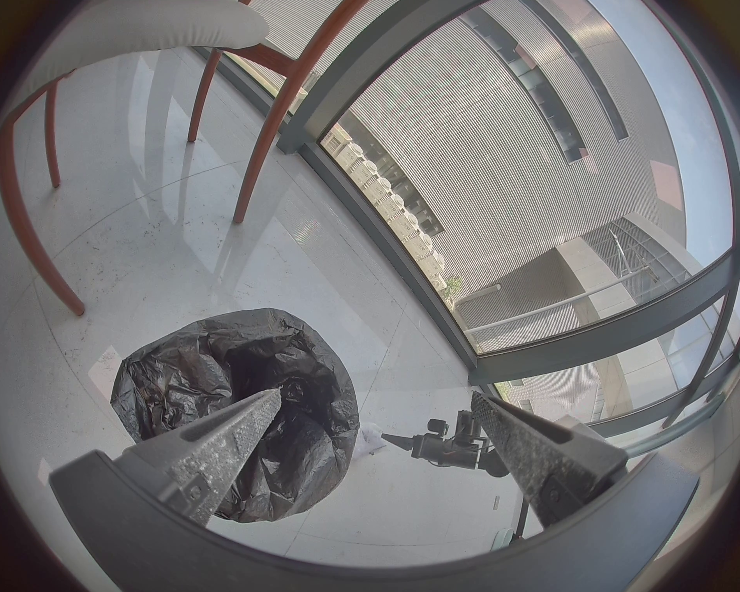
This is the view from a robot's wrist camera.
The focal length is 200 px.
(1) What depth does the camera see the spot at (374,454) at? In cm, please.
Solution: ~51.2 cm
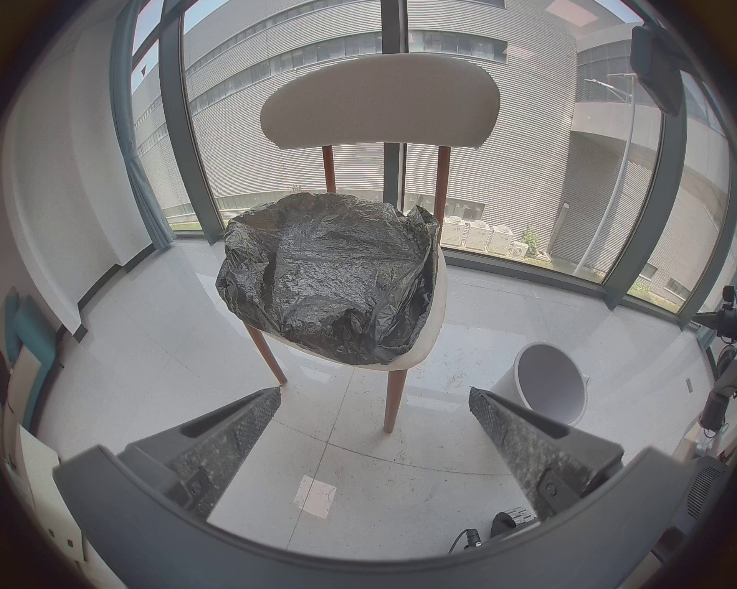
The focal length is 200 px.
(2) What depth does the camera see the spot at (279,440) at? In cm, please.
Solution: ~46.0 cm
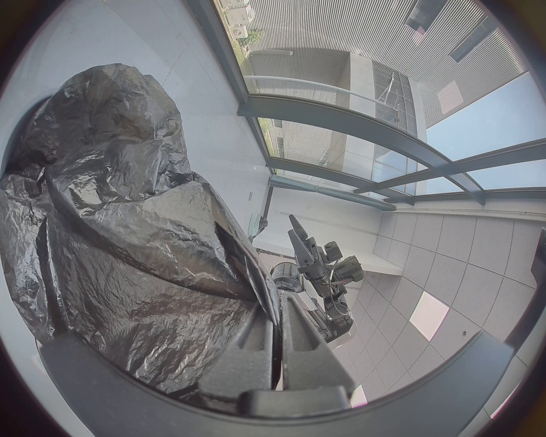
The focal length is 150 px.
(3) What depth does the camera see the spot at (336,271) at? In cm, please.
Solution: ~33.6 cm
